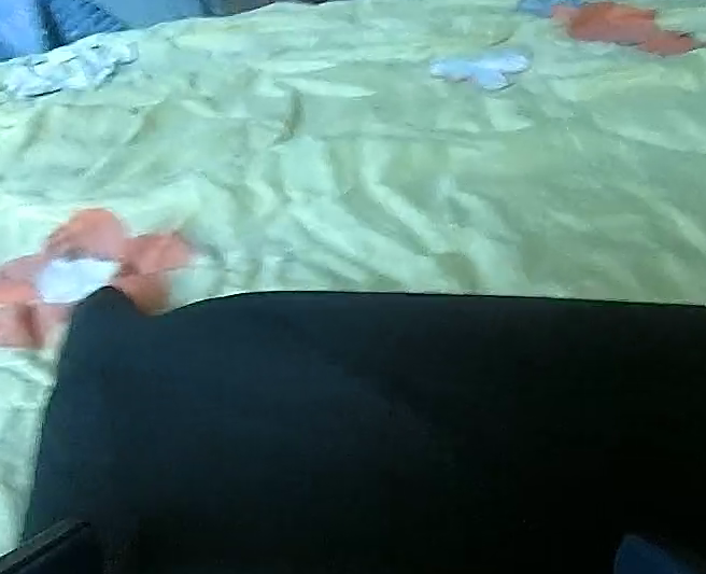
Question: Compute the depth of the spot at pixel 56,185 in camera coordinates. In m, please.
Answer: 0.364 metres.

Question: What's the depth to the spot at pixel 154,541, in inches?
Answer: 5.5 inches.

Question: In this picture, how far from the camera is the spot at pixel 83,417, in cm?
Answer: 19.1 centimetres.

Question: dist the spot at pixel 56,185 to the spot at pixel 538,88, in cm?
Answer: 25.7 centimetres.

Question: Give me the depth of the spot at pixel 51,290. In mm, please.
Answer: 287 millimetres.

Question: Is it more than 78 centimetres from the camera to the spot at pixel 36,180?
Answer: Nope.

